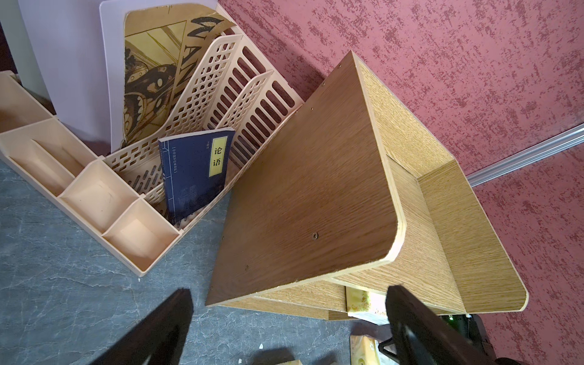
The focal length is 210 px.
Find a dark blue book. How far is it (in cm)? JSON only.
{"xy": [193, 154], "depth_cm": 36.3}
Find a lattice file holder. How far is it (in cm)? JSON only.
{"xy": [108, 192], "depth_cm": 35.2}
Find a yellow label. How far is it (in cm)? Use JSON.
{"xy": [217, 147], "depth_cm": 39.7}
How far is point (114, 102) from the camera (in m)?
0.268
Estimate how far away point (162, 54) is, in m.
0.302
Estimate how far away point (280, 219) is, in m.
0.253
